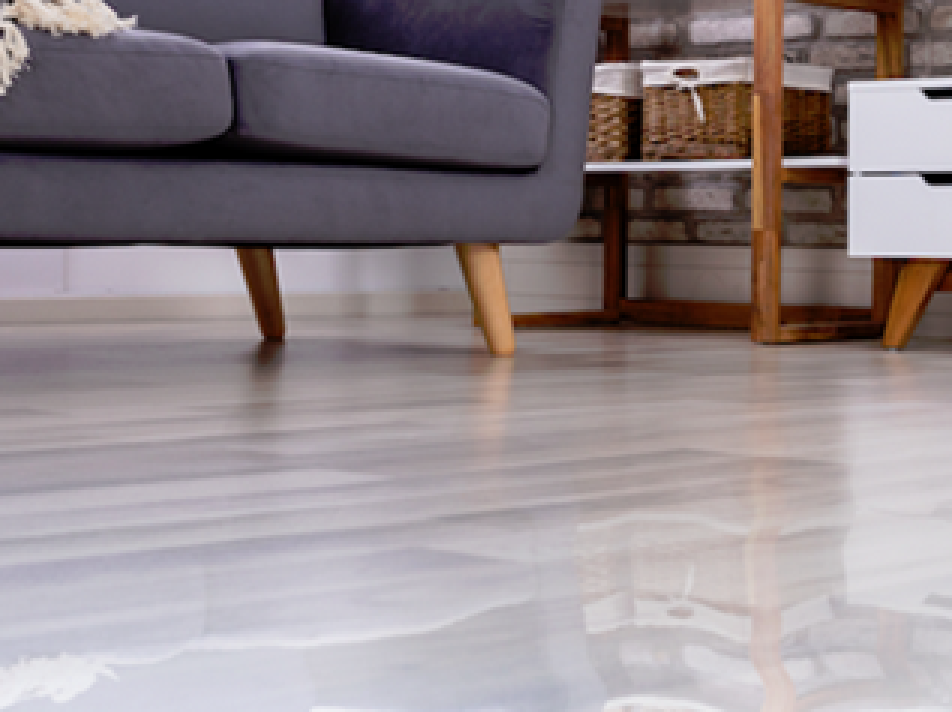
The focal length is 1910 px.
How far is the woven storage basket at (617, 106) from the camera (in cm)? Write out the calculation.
Endpoints: (618, 62), (611, 162)
True span ≈ 20.9 cm
Span in the image = √((618 − 611)² + (162 − 62)²) = 100 px
Distance = focal length × true span / span in the image = 1910 × 20.9 / 100 = 399.2 cm
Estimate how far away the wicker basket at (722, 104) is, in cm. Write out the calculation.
Endpoints: (642, 109), (832, 104)
True span ≈ 38.4 cm
Span in the image = √((832 − 642)² + (109 − 104)²) = 190 px
Distance = focal length × true span / span in the image = 1910 × 38.4 / 190 = 386.0 cm
